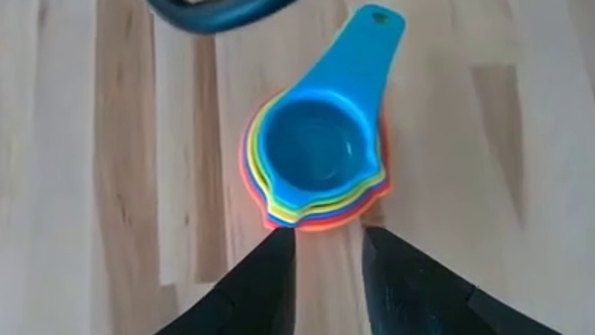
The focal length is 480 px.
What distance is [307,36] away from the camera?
1.157ft

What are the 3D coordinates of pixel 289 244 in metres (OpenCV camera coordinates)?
(-0.002, 0.015, 0.094)

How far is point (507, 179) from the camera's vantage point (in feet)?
1.07

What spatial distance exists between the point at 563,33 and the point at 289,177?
0.806 feet

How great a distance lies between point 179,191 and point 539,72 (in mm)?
267

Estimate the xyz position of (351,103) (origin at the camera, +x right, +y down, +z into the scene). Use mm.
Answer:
(30, -35, 266)

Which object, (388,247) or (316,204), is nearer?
(388,247)

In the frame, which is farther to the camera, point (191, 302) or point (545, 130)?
point (545, 130)

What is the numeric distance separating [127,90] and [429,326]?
0.32 meters

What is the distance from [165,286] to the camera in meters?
0.31

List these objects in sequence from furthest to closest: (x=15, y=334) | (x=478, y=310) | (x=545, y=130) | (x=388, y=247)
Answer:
(x=545, y=130), (x=15, y=334), (x=388, y=247), (x=478, y=310)

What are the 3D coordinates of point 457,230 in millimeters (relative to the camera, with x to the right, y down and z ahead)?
(104, 41, 317)

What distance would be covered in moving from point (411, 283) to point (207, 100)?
0.28m

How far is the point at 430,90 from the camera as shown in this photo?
1.123 feet

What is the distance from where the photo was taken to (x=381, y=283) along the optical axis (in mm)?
90

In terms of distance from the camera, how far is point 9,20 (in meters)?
0.35

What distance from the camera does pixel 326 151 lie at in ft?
0.90

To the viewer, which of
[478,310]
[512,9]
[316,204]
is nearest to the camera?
[478,310]

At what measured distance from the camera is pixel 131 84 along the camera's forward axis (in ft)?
1.12

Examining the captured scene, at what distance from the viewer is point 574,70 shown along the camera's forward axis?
0.35m

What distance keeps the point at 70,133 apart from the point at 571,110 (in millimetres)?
351

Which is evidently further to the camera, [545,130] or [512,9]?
[512,9]
